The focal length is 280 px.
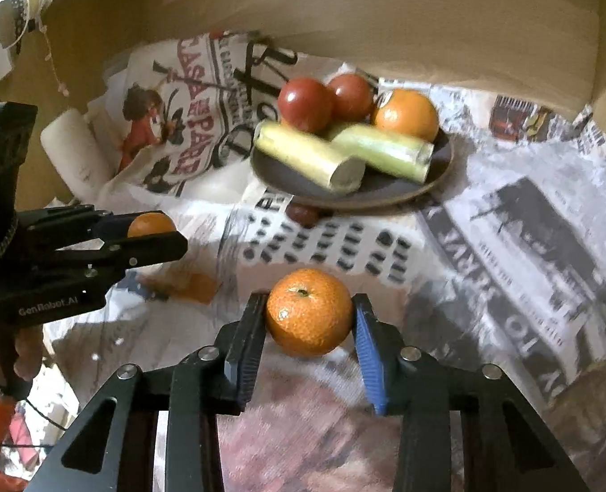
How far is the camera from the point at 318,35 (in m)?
0.313

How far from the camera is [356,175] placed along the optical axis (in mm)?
208

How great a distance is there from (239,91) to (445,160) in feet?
0.861

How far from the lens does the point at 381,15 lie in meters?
0.257

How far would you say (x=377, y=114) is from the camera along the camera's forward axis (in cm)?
22.1

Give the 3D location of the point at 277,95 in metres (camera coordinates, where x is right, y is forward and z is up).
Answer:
(-0.035, 0.332, 0.202)

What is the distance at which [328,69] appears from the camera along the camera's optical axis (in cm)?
31.2

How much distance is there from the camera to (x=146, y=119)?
345mm

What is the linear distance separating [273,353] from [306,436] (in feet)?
0.166

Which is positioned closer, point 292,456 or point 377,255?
point 292,456

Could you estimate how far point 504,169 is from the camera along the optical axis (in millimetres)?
209

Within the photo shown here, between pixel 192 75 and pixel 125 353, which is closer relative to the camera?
pixel 125 353

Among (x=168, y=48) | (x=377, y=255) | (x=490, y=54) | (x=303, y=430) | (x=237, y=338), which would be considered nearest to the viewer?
(x=237, y=338)

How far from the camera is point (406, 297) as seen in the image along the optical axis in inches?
6.03

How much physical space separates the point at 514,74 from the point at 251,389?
1.404ft

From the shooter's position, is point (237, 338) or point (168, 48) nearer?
point (237, 338)

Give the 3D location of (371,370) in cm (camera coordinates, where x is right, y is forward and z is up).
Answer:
(2.2, 8.0, -4.0)

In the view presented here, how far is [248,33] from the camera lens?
1.054 ft

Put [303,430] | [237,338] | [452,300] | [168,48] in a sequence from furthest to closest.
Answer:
[168,48], [452,300], [303,430], [237,338]

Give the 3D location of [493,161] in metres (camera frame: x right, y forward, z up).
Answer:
(0.195, 0.224, 0.084)

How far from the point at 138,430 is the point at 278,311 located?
0.067 meters

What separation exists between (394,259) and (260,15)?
0.405 metres

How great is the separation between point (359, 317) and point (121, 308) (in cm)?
17.5
